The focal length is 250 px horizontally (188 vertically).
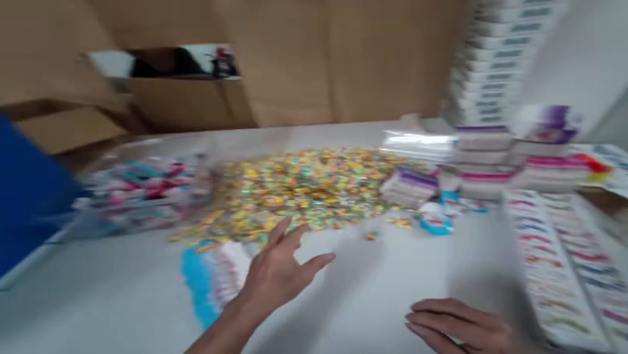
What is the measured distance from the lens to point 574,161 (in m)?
0.507

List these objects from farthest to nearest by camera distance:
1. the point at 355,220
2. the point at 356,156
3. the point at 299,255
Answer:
the point at 356,156 > the point at 355,220 > the point at 299,255

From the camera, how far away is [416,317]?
24.5 cm

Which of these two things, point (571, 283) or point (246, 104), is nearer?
point (571, 283)

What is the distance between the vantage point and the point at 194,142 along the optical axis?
88.1 cm

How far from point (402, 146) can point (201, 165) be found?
631 mm

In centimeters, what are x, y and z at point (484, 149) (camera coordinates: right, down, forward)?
(41.1, -8.8, 58.8)

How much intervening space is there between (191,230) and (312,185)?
325 millimetres

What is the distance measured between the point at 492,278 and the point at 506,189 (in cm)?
26.2

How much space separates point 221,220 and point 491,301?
1.909 ft

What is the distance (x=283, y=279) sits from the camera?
288mm

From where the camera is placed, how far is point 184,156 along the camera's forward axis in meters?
0.830

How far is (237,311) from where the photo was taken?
26.2 centimetres

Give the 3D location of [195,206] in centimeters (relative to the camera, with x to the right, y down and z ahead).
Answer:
(-30.3, 10.3, 66.3)

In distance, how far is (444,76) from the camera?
3.435 ft

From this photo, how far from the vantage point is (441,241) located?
1.525ft

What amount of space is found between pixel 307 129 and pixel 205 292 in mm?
748

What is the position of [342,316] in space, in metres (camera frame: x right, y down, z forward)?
(0.045, 0.291, 0.352)

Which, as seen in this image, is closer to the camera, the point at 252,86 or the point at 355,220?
the point at 355,220

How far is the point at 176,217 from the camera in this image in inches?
25.25

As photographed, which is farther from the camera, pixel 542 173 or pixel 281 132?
pixel 281 132

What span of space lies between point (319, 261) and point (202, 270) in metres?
0.266

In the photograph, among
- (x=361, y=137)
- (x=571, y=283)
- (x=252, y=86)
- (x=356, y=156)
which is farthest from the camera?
(x=252, y=86)
